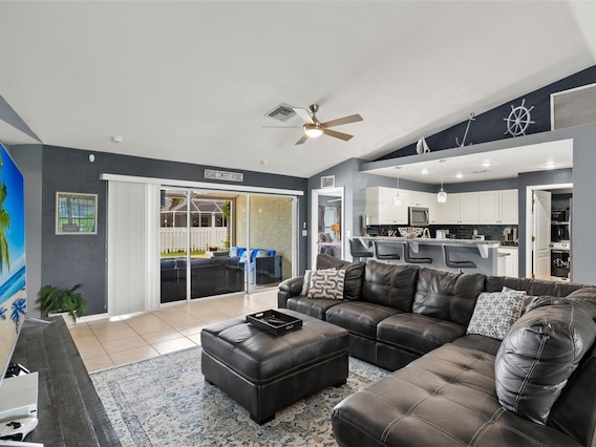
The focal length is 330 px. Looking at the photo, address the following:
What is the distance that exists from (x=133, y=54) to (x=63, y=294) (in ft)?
10.6

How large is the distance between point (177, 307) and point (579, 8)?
20.8 feet

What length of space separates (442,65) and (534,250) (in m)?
4.43

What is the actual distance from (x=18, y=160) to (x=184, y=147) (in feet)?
6.71

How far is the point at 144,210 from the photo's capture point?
5250 millimetres

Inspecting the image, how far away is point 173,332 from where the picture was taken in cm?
429

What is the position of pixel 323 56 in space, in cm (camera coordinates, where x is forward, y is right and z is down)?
(336, 27, -171)

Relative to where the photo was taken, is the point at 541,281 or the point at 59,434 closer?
the point at 59,434

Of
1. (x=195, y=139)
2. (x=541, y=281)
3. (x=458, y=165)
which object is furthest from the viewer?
(x=458, y=165)

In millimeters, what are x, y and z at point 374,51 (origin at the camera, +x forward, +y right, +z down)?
(3409, 794, -1783)

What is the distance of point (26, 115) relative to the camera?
3791 mm

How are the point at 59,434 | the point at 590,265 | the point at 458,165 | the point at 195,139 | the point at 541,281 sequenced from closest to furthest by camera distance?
the point at 59,434 → the point at 541,281 → the point at 590,265 → the point at 195,139 → the point at 458,165

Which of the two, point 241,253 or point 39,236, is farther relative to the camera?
point 241,253

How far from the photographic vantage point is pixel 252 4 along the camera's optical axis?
8.57 feet

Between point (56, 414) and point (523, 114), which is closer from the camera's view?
point (56, 414)

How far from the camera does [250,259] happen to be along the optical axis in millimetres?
6660

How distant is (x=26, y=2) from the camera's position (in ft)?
7.79

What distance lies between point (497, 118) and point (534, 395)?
5.09 m

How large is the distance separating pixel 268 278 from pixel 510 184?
5.74 meters

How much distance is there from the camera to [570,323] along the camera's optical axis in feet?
4.66

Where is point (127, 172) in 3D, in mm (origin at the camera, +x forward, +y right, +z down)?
(5151, -2605, -780)

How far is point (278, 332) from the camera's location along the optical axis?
8.54ft

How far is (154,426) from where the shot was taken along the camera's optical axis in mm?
2321
